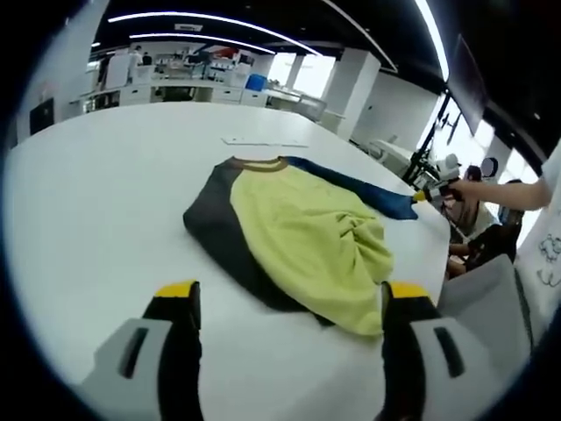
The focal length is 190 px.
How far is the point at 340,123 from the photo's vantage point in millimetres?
3832

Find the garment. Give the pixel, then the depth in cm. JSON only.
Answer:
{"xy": [298, 232], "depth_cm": 24.5}

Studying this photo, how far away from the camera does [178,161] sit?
0.317m

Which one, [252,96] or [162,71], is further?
[162,71]

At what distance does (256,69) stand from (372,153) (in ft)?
20.014

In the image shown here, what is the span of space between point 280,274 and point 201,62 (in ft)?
21.143

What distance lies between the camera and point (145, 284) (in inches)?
5.24

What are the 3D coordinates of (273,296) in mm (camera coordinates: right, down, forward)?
(-16, 97, 181)

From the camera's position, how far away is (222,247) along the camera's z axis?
0.626 feet

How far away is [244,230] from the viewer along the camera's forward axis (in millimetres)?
216

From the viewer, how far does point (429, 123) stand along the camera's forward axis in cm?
331.5

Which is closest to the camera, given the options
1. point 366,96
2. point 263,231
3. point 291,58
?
point 263,231

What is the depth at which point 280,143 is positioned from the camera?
1.845 feet

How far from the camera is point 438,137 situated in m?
0.727

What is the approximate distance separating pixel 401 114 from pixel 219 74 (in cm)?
558.3

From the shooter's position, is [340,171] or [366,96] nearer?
[340,171]

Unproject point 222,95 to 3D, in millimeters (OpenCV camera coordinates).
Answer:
(-837, -1383, 1918)

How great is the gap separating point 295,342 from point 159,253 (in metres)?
0.175

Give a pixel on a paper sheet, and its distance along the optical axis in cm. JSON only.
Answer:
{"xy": [263, 140], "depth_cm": 54.2}
